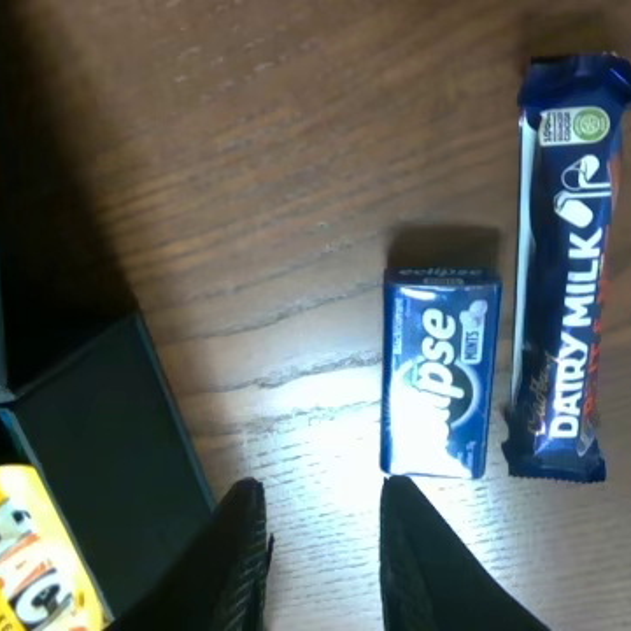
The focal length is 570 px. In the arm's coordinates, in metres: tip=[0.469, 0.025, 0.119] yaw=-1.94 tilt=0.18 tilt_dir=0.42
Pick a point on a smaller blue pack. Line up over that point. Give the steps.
Smaller blue pack: at (439, 298)
Where the gripper would land: (361, 305)
Error right in the image: about 0.026 m
Error up in the image: about 0.009 m
Image right, in the arm's axes = (cos(yaw), sin(yaw)) = (cos(-1.94), sin(-1.94)) = (-0.361, -0.933)
Image up, in the arm's axes = (-sin(yaw), cos(yaw)) = (0.933, -0.361)
Move = error right * image right + error up * image up = 0.026 * (-0.361, -0.933) + 0.009 * (0.933, -0.361) = (-0.001, -0.028) m
New position = tip + move = (0.469, 0.025) + (-0.001, -0.028) = (0.468, -0.003) m
Length of the move = sqrt((-0.001)^2 + (-0.028)^2) = 0.028 m
Lined up before the move (within 0.02 m)? 0.028 >= 0.02, so no
